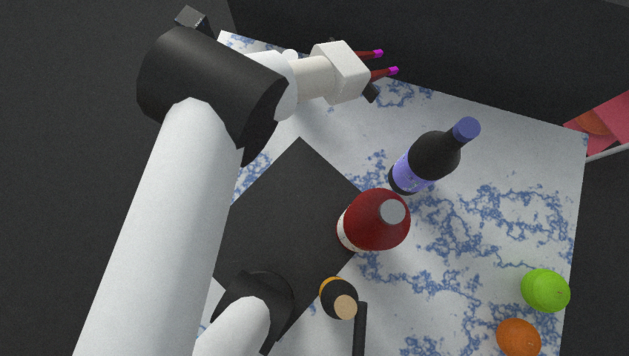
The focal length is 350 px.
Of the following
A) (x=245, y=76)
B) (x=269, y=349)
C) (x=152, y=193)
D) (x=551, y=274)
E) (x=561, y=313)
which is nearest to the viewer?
(x=152, y=193)

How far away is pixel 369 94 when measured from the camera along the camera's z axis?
433mm

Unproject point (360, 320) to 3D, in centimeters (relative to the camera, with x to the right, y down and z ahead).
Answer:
(8.1, 24.9, 61.9)

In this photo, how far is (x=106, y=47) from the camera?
1.643 meters

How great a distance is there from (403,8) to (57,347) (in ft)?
5.464

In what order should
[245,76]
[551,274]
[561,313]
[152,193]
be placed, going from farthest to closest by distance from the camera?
1. [561,313]
2. [551,274]
3. [245,76]
4. [152,193]

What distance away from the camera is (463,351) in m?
0.677

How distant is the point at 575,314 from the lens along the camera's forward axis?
4.682ft

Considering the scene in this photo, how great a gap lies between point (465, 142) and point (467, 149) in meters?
0.328

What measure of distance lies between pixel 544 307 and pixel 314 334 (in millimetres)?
423

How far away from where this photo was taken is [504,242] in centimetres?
72.4

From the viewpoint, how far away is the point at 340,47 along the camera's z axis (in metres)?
0.425

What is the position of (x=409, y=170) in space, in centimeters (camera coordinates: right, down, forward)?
(16.3, -1.3, 60.5)

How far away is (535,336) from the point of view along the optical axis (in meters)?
0.626

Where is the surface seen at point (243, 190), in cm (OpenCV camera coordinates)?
(-14.8, 2.6, 73.7)

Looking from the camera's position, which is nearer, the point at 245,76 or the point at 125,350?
the point at 125,350

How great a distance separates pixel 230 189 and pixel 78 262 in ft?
4.852

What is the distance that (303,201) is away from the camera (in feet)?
2.405

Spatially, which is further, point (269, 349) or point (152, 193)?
point (269, 349)

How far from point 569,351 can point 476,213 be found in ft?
3.676

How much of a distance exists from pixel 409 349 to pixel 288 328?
236 millimetres

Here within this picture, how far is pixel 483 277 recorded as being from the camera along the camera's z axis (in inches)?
27.87
